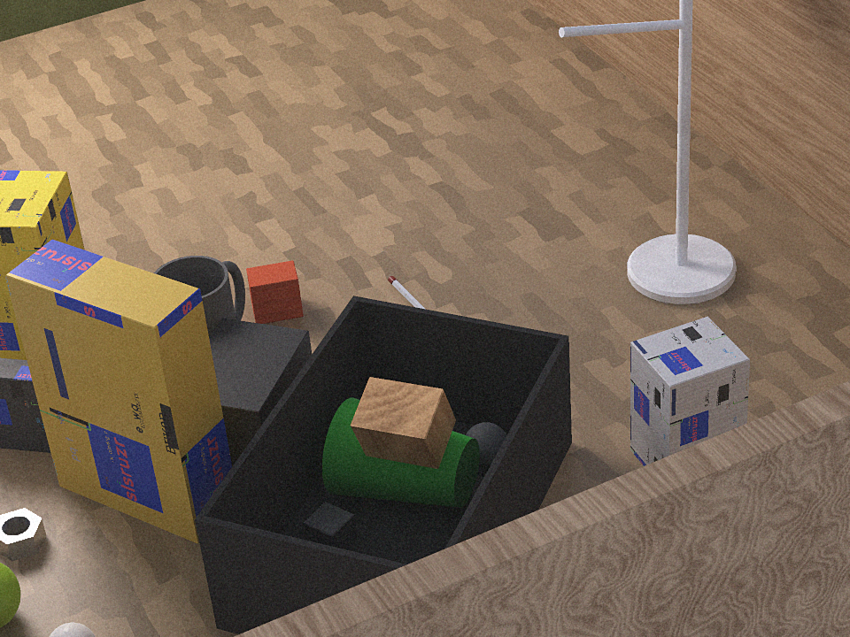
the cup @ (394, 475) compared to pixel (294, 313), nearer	The cup @ (394, 475).
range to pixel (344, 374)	5.2 feet.
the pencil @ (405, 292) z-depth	5.9 feet.
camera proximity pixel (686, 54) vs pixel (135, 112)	Pixel (686, 54).
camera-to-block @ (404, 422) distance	4.8 feet.
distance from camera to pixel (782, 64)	5.9 feet.
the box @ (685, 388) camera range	4.8 feet.
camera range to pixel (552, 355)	5.0 feet.
